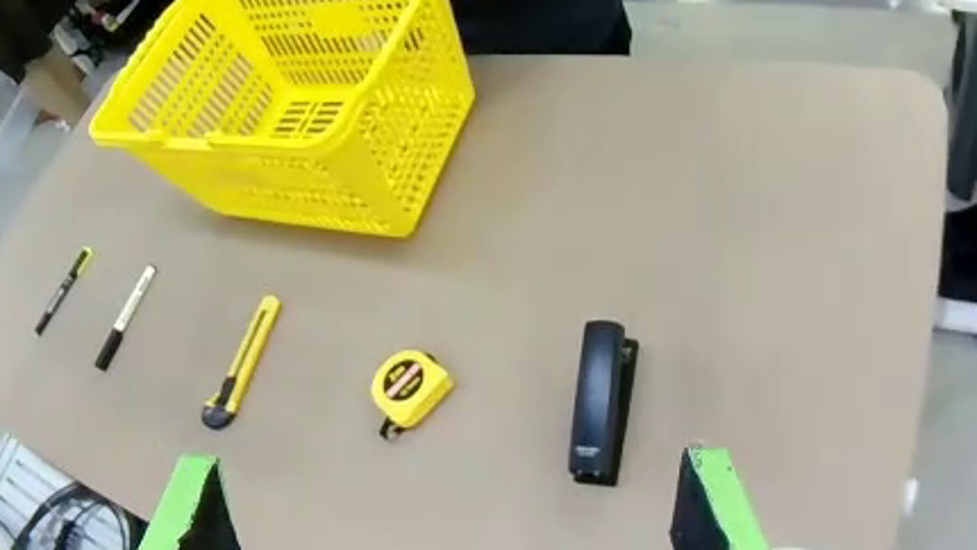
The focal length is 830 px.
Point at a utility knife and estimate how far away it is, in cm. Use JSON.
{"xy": [244, 360], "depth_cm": 78.1}
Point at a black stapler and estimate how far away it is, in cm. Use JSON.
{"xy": [605, 403], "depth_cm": 57.1}
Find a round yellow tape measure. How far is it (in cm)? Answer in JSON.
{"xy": [407, 387], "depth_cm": 67.6}
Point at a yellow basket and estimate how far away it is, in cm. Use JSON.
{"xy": [298, 82], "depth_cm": 99.5}
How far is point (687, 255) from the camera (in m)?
0.66
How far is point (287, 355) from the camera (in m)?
0.78
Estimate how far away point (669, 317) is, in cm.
63.9
